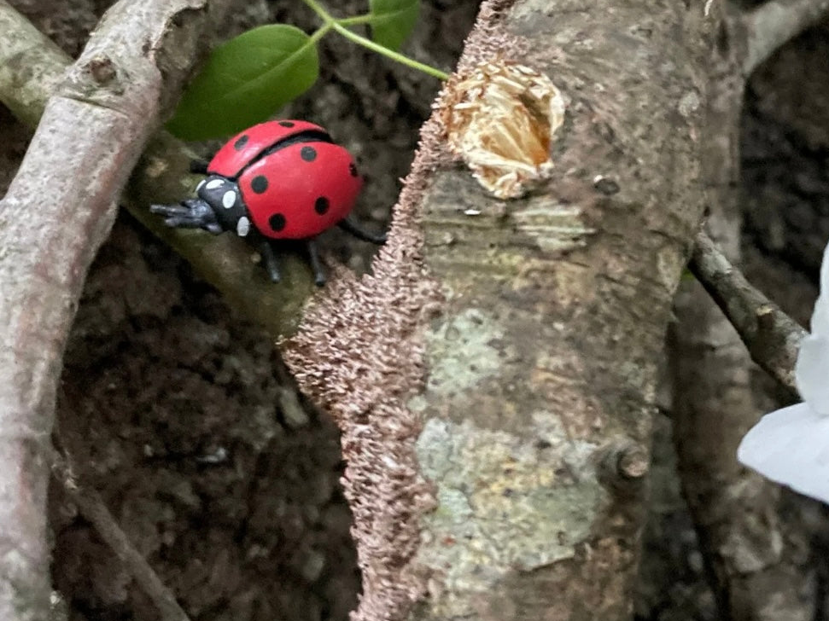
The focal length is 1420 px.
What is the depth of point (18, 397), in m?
0.233
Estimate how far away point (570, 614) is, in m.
0.228
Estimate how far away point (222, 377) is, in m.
0.356
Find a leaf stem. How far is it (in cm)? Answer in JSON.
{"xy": [388, 53], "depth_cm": 30.5}
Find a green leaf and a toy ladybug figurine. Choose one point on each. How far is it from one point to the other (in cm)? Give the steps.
Green leaf: pixel (247, 81), depth ≈ 29.7 cm
Toy ladybug figurine: pixel (274, 190), depth ≈ 29.0 cm
Offset in the image plane ≈ 2.4 cm
Depth offset = 29.7 − 29.0 = 0.7 cm
Straight-line distance = √(offset in the image plane² + depth offset²) = √(2.4² + 0.7²) = 2.5 cm
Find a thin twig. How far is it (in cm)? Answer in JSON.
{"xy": [750, 312], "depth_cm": 27.4}
